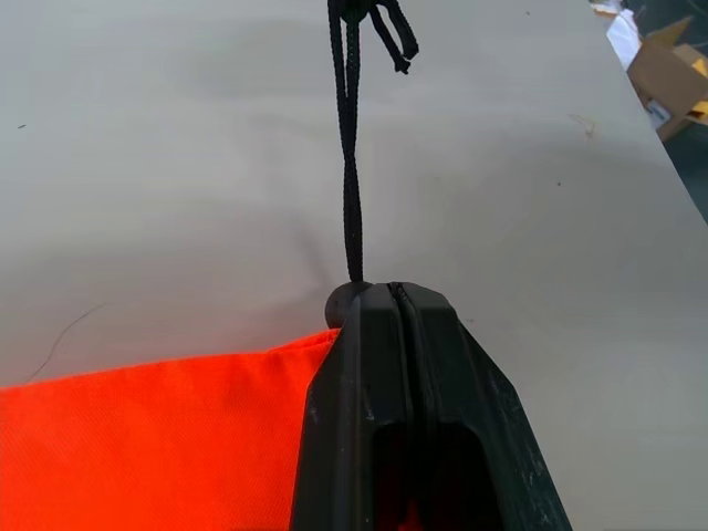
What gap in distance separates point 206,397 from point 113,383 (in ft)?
0.067

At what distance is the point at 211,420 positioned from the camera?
0.091 m

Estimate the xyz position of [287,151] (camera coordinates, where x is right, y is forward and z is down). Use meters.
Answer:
(-0.022, 0.144, -0.039)

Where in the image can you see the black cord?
[352,166]

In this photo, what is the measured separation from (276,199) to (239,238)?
0.018 metres

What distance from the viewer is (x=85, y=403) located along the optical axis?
0.091 m

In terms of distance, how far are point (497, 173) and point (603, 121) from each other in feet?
0.248

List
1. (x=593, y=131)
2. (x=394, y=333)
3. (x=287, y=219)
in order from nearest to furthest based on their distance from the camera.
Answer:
(x=394, y=333) < (x=287, y=219) < (x=593, y=131)

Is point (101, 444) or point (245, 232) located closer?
point (101, 444)

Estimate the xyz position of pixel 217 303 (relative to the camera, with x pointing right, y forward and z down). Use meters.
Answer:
(-0.034, 0.110, 0.009)

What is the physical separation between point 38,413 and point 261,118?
10.7 centimetres

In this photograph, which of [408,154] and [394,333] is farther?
[408,154]

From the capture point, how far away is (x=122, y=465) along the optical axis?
86 mm

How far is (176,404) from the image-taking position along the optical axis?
0.303ft

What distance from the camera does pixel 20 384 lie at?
0.306 ft

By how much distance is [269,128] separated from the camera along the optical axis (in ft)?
0.485

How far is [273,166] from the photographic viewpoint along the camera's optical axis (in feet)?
0.459

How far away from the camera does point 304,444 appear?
0.062 meters
